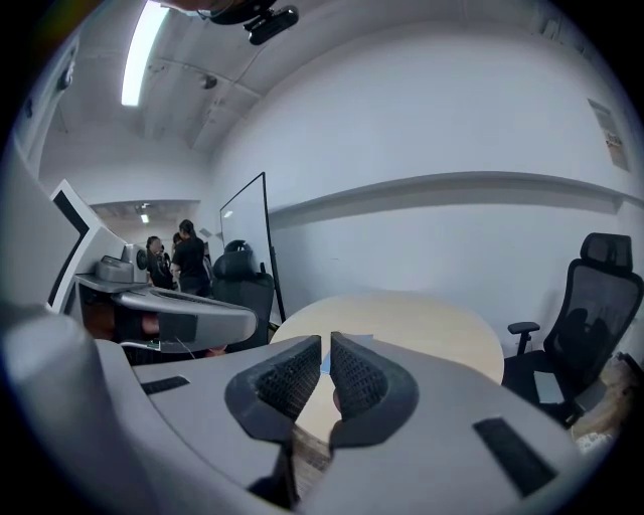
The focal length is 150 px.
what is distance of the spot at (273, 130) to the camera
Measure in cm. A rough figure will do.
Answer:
approx. 141 cm
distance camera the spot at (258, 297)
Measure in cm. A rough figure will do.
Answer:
approx. 86 cm
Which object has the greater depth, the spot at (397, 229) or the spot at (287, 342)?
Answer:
the spot at (397, 229)
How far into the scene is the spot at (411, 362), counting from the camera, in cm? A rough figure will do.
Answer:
approx. 6 cm
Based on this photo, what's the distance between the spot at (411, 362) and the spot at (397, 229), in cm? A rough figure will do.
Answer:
approx. 111 cm
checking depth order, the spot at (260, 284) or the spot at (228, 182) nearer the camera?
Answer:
the spot at (260, 284)
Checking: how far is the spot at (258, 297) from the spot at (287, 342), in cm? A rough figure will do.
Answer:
approx. 88 cm
